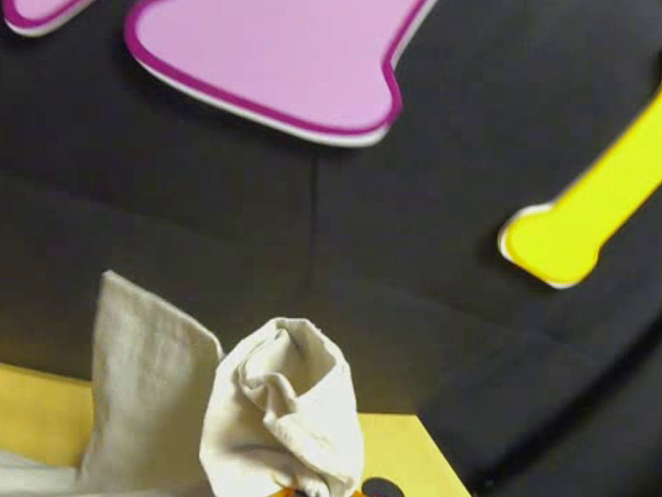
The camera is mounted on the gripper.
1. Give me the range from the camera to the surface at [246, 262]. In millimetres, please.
Approx. 251 millimeters.
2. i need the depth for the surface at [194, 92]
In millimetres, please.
Approx. 177 millimeters.
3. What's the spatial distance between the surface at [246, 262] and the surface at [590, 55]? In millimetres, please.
Approx. 263 millimeters.
